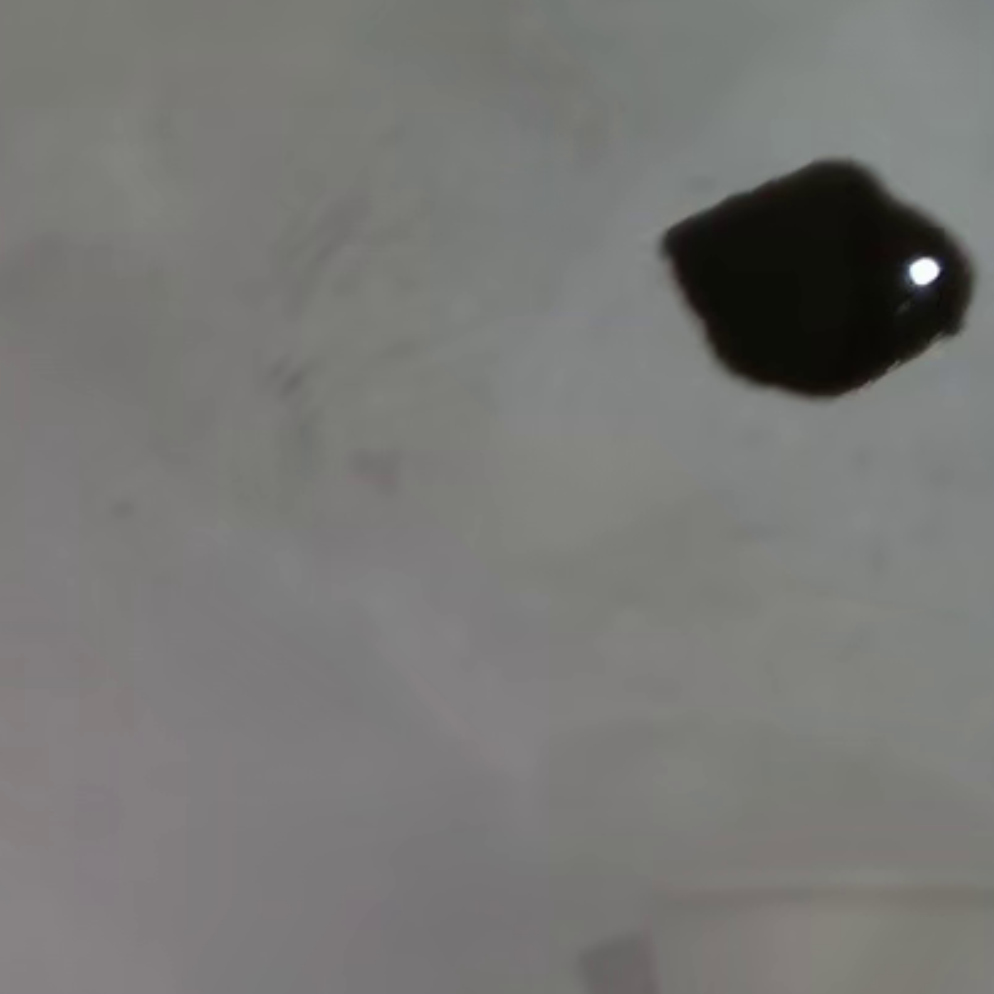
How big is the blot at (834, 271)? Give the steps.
Actual size: about 5.5 cm
Edge pixels: (704, 337), (934, 222)
Size in the image = sqrt((934 - 704)^2 + (337 - 222)^2) = 257 px
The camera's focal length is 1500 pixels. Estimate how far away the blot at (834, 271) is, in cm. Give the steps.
Depth = focal length * actual size / size in the image = 1500 * 5.5 / 257 = 32.1 cm
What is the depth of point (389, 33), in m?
0.375
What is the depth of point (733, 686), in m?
0.295
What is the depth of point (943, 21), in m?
0.344
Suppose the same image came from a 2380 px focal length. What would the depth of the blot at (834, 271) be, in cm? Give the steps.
Depth = focal length * actual size / size in the image = 2380 * 5.5 / 257 = 50.9 cm
